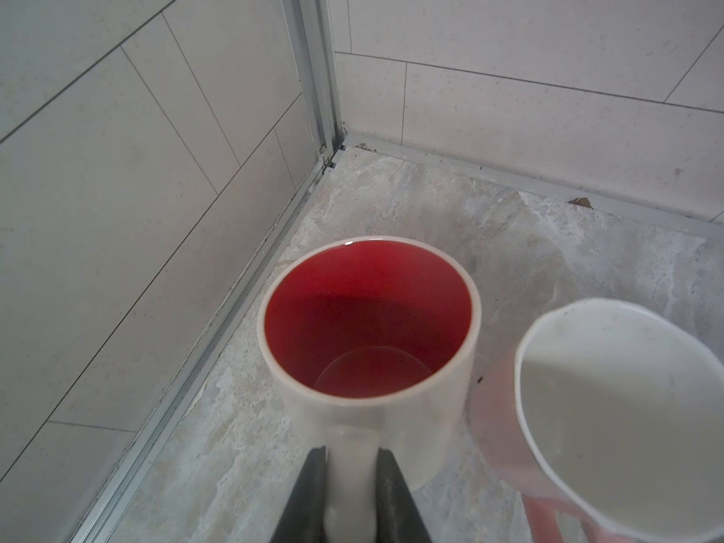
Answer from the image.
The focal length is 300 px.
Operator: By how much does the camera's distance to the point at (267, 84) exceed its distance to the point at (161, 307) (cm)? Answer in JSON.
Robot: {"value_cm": 4.3}
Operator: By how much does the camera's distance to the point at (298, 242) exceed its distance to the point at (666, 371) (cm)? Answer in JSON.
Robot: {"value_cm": 17.0}
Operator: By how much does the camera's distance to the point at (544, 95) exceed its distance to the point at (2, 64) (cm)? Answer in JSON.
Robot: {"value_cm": 14.2}
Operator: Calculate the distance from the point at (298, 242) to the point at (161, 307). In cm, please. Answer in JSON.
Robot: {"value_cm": 13.6}
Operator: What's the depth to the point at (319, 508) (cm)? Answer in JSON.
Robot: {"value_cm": 6.1}
